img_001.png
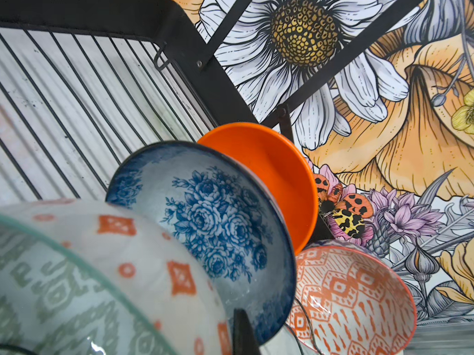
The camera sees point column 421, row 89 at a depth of 338 mm.
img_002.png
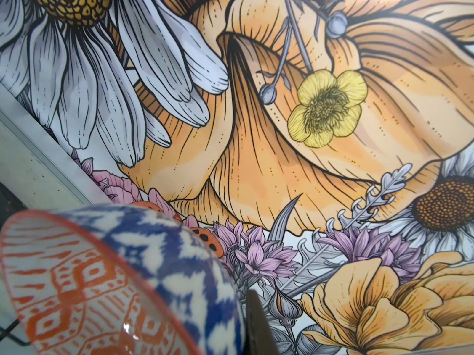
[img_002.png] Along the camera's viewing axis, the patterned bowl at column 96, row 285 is 106 mm out.
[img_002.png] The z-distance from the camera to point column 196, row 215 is 245 mm.
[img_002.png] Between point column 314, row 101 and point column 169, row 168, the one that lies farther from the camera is point column 169, row 168.
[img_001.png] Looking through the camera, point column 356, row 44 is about 195 mm away.
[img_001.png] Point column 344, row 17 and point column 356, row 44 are 190 mm apart.
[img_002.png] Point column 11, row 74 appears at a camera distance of 222 mm.
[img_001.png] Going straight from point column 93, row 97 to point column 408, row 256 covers 534 mm.
